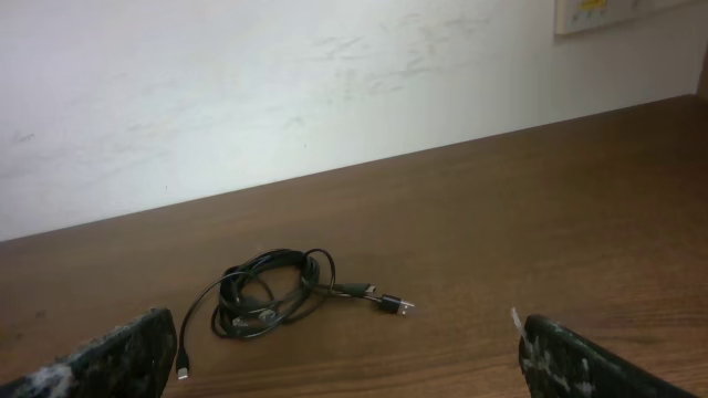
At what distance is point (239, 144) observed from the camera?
618 millimetres

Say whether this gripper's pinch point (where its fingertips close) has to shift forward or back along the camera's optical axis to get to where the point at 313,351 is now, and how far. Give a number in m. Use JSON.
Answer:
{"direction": "forward", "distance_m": 0.212}

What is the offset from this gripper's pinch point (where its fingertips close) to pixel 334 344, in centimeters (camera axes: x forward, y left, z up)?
(21.3, 1.4, -9.1)

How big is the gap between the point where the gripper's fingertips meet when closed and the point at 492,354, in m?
0.22

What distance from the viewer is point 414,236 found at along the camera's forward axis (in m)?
0.42

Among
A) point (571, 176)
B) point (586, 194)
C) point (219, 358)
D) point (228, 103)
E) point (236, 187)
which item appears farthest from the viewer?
point (236, 187)

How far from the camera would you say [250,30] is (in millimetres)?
537

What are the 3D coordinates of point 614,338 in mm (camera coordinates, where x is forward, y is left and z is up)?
(258, -192, -103)

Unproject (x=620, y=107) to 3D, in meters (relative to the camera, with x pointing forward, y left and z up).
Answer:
(0.608, -0.460, 0.154)

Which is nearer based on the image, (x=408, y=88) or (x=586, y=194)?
(x=586, y=194)

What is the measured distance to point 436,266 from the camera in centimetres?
36.6

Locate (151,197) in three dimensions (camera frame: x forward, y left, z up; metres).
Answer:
(0.657, 0.368, 0.001)

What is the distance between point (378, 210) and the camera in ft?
1.59

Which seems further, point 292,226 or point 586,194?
point 292,226

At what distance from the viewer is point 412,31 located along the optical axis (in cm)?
54.3

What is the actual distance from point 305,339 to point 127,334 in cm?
26.2

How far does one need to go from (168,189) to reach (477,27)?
0.59 meters

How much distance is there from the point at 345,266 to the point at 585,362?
1.099 feet

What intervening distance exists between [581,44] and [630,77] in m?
0.11

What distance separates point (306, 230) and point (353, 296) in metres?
0.15

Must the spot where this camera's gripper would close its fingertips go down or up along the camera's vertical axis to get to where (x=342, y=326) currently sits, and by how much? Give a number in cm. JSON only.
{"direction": "down", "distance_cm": 8.2}

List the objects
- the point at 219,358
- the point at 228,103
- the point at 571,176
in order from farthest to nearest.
the point at 228,103 → the point at 571,176 → the point at 219,358

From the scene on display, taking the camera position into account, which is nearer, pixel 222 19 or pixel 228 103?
pixel 222 19

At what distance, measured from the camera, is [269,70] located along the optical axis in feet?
1.85

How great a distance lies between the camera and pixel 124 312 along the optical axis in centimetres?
40.9

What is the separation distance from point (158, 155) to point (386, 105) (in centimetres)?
40.2

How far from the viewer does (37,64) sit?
1.798ft
